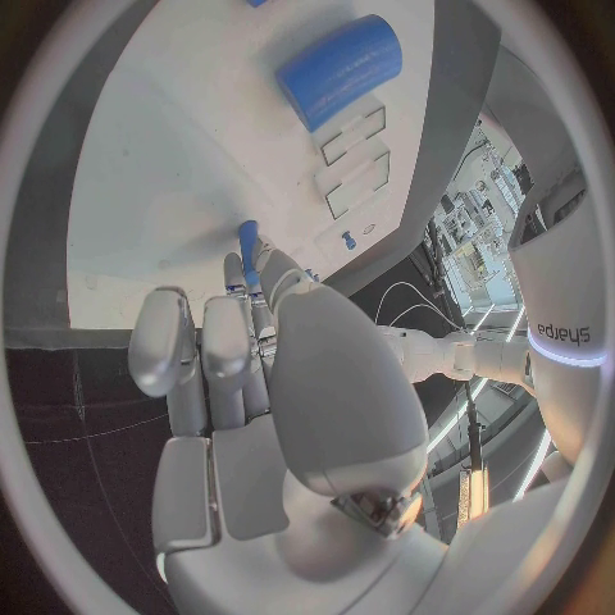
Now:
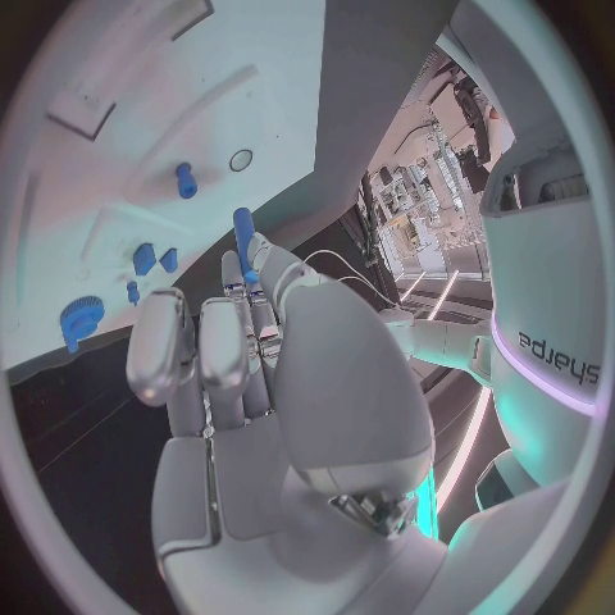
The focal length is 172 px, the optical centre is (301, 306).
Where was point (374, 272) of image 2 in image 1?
[441, 301]
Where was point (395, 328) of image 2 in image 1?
[455, 347]
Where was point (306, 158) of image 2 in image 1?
[397, 220]
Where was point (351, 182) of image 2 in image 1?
[421, 227]
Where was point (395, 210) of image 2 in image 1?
[459, 239]
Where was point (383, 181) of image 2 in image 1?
[445, 209]
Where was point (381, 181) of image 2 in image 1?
[443, 209]
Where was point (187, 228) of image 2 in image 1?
[327, 263]
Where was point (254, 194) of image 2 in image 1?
[365, 244]
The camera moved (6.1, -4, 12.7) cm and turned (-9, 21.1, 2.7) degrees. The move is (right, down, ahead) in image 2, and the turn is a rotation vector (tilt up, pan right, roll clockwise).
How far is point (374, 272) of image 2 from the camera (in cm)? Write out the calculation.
Same point in image 1: (441, 301)
Lens distortion: too large to triangulate
Depth ≈ 68.3 cm
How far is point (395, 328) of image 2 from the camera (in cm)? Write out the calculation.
Same point in image 1: (455, 347)
Lens distortion: too large to triangulate
Depth ≈ 40.7 cm
